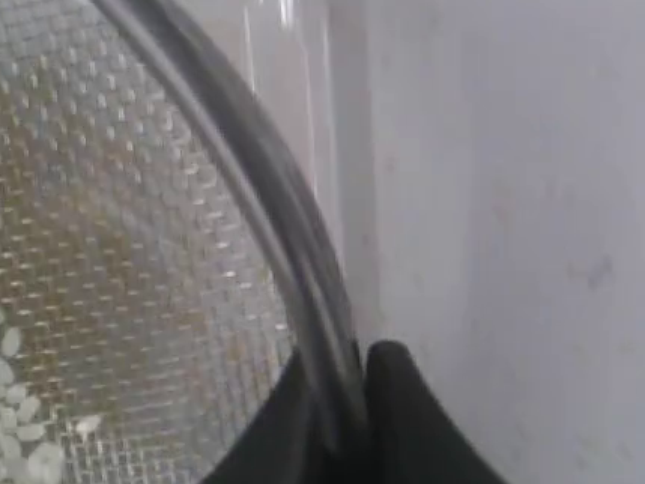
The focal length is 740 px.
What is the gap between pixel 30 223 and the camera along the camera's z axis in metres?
0.182

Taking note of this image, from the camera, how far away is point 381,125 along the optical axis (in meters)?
0.177

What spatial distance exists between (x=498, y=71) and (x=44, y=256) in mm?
118

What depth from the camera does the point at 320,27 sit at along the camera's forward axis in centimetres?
17.3

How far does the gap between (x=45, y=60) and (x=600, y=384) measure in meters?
0.154

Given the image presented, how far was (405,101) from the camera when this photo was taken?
0.578 ft

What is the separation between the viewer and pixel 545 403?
0.611ft

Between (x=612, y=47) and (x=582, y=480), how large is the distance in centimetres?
10.8

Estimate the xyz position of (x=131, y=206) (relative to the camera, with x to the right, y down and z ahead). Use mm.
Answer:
(-46, -9, 179)

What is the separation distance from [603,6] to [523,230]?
0.180 ft

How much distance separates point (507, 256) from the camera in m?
0.181

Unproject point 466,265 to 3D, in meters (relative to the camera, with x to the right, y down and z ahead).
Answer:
(0.036, 0.006, 0.182)

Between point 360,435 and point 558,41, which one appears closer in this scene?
point 360,435

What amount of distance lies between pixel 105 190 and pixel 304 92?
0.173ft

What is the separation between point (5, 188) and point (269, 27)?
0.074 m

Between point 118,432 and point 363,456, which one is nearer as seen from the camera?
point 363,456

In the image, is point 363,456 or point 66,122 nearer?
point 363,456

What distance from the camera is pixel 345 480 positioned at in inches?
3.83

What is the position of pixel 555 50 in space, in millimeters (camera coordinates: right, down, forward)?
(55, -45, 172)

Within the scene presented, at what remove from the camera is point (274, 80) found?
0.175 m

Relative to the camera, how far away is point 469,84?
175 millimetres
